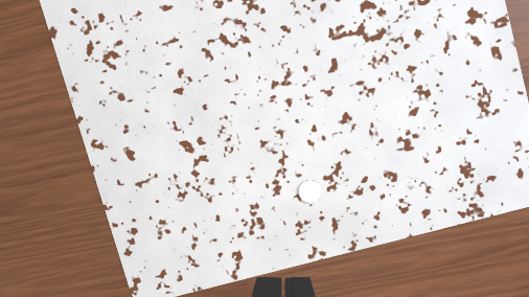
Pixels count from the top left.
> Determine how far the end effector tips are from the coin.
20.4cm from the fingertips.
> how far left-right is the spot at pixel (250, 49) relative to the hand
3.0cm left, approximately.
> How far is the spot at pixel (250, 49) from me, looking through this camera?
30.9cm from the camera.
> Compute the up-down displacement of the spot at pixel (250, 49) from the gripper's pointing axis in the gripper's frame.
Shift 11.9cm up to line up.
